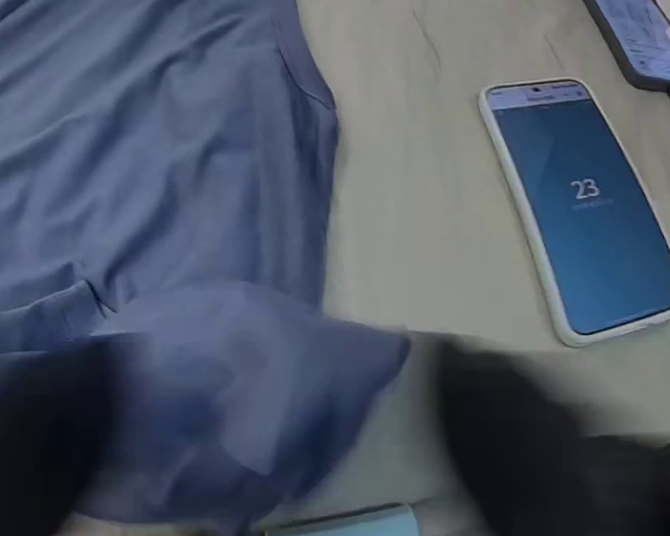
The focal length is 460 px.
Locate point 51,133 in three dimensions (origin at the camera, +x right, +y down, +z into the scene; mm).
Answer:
(-162, -69, 218)

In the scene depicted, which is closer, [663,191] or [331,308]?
[331,308]

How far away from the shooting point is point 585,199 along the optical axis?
0.209m

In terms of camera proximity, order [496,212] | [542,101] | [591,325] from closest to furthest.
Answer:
[591,325]
[496,212]
[542,101]

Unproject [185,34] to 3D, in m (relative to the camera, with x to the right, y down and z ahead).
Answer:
(-0.099, -0.151, 0.261)

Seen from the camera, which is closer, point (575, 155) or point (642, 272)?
point (642, 272)

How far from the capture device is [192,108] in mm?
233

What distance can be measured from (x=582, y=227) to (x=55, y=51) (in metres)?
0.352

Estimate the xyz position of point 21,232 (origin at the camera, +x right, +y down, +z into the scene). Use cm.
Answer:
(-16.1, -0.9, 20.0)

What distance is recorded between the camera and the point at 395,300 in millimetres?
197

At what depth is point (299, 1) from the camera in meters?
0.280

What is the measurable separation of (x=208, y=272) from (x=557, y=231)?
0.161 metres

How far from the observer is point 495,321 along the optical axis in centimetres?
19.3

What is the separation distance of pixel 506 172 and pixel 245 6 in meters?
0.207

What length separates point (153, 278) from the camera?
194 mm

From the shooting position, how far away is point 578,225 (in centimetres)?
20.5

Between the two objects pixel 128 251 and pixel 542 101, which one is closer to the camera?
pixel 128 251

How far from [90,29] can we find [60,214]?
0.540 ft

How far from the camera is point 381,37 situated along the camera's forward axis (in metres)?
0.264

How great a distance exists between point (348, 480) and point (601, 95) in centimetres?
25.6

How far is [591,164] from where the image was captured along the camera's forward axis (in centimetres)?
21.8

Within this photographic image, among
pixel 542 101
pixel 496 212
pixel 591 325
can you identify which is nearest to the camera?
pixel 591 325

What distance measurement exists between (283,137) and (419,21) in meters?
0.138
